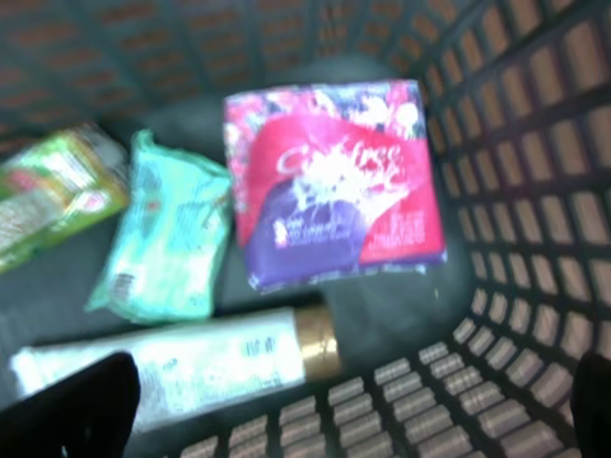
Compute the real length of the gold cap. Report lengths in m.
0.047 metres

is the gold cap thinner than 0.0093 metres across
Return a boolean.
False

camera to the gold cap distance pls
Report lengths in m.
0.278 metres

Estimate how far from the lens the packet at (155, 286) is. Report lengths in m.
0.276 metres

